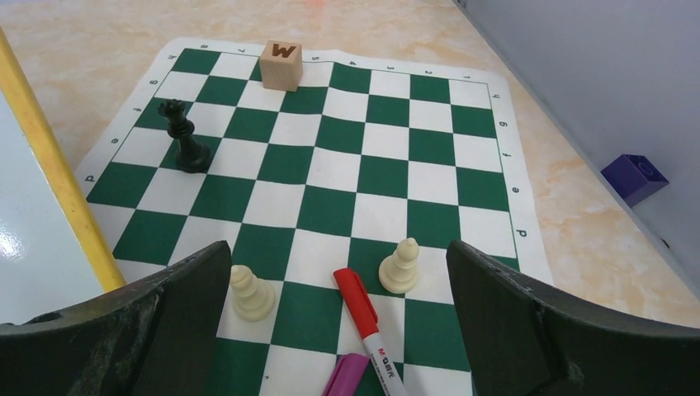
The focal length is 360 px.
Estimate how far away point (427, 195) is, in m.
0.26
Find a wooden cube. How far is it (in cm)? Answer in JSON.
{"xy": [281, 58], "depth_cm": 30.0}
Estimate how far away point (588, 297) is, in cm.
22.3
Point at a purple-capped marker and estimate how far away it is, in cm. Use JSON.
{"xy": [346, 375], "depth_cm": 18.1}
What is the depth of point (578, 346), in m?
0.07
